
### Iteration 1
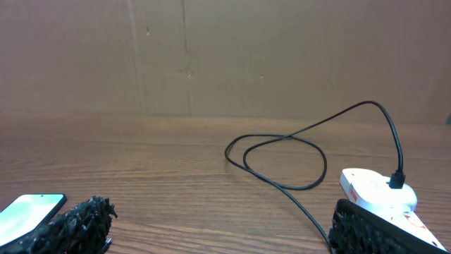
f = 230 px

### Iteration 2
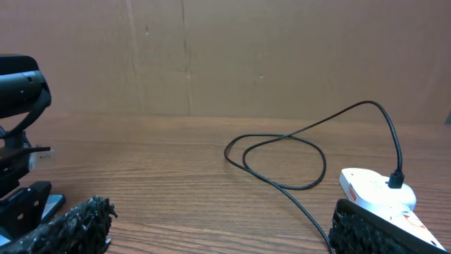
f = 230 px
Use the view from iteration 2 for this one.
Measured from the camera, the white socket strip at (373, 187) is 292 mm away.
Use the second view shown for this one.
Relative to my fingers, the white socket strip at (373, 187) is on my right.
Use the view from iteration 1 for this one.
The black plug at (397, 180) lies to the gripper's right.
